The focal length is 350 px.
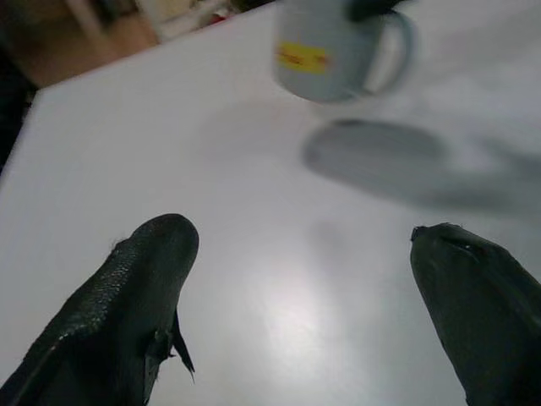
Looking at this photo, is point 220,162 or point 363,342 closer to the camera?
point 363,342

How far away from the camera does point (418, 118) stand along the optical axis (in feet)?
0.93

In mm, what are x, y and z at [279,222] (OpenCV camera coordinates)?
(4, 14, 244)

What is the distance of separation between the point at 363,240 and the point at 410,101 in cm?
15.0

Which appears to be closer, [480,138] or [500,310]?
[500,310]

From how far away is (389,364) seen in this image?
168 millimetres

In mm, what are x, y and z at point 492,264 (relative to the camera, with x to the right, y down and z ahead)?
(44, 13, 71)

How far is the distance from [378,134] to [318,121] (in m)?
0.06

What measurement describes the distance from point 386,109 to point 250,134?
12.1 centimetres

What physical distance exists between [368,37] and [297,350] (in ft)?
0.61

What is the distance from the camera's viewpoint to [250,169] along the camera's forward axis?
0.942 feet

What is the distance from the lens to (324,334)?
185 millimetres

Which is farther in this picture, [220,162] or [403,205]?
[220,162]

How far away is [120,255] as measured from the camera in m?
0.07

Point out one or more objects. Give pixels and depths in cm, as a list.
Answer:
- mug (335, 51): 21.9 cm

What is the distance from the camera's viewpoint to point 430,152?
0.844 feet

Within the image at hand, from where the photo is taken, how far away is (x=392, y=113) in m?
0.29

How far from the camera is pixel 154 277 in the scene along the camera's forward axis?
7.3cm
